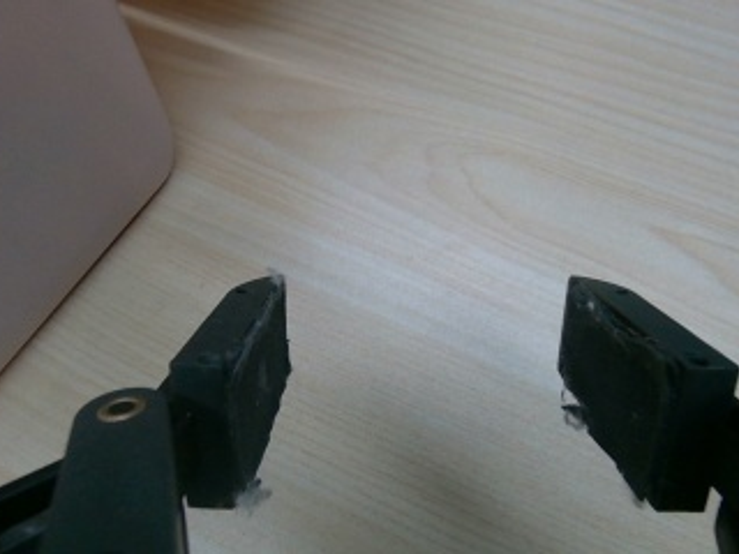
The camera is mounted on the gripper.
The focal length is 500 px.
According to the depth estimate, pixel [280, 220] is 0.168 m from the camera.
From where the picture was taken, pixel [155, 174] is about 0.165 m away.
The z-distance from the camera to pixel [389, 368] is 0.145 m.
